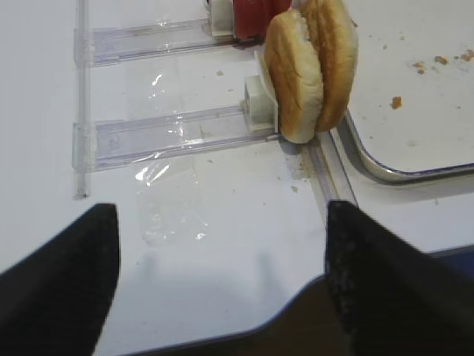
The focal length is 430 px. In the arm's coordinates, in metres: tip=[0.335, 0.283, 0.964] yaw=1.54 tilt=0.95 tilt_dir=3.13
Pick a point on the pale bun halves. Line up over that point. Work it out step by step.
Pale bun halves: at (311, 65)
Where the gripper would land: (225, 327)
Offset right in the picture ~ 0.053 m
Offset up in the picture ~ 0.129 m
Picture right, in the arm's axes = (cos(yaw), sin(yaw)) = (cos(1.54), sin(1.54)) = (0.031, 1.000)
Picture up, in the arm's axes = (-sin(yaw), cos(yaw)) = (-1.000, 0.031)
Move = offset right * picture right + offset up * picture up = 0.053 * (0.031, 1.000) + 0.129 * (-1.000, 0.031) = (-0.127, 0.057) m
Goal = tip + move = (0.335, 0.283) + (-0.127, 0.057) = (0.208, 0.340) m
Distance to move = sqrt((-0.127)**2 + 0.057**2) = 0.139 m
Lined up to begin with (within 0.02 m)? 0.139 >= 0.02, so no
